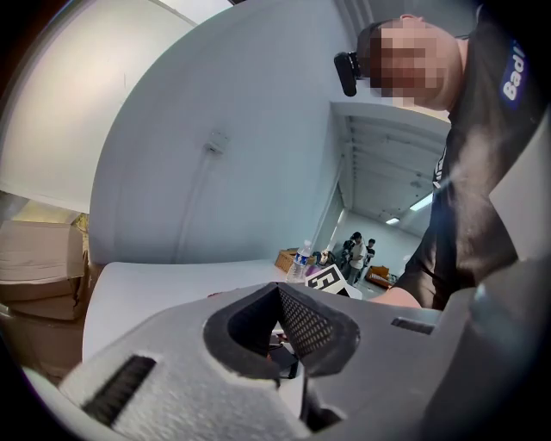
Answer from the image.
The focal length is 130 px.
Q1. How do the spot at (323, 162) and the spot at (313, 282) compare, which is closer to the camera? Answer in JSON.
A1. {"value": "spot at (313, 282)"}

Q2. Which is farther from the spot the photo was taken from, the spot at (369, 164) or the spot at (165, 261)? Answer in JSON.
A2. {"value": "spot at (369, 164)"}

Q3. What's the depth of the spot at (254, 152) in this frame? Use mm. Answer in JSON.
A3. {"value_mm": 612}

Q4. How far is the spot at (165, 261) located from the spot at (323, 162)? Use mm. Answer in JSON.
A4. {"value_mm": 1588}

Q5. Distance of the spot at (244, 264) from the lens? Use mm. Answer in JSON.
A5. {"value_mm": 622}

Q6. Let me know whether the spot at (345, 218) is farther from the camera than 2000 millimeters. Answer in JSON.
A6. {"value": true}

